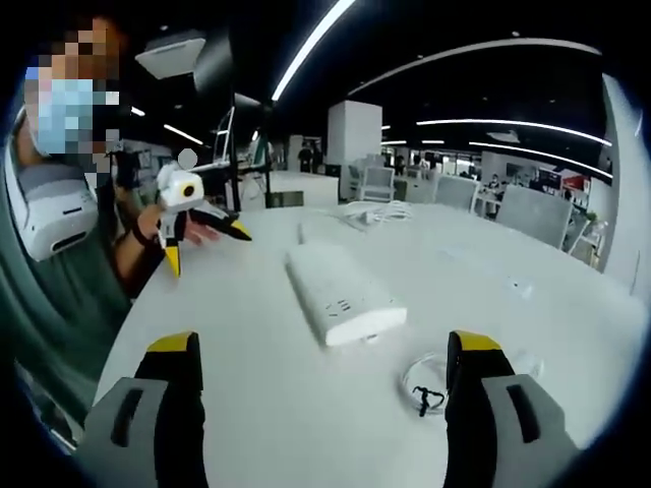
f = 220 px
[request] Tell me the distance from the viewpoint to point 399,70. Give it in feet. No need to be exact. Just the number.
[reply] 8
[request] What distance is point 447,167 from the camera at, in feet? No need to be exact. Just the number.
[reply] 15
[request] What's the depth to point 303,155, in feet? No need to be exact. Just the number.
[reply] 17
[request] Now determine: point 445,142 or point 279,365, which is farther from the camera?
[reply] point 445,142
[request] What depth does the camera see point 453,286 at, in feet? No need to be exact. Just the number.
[reply] 1
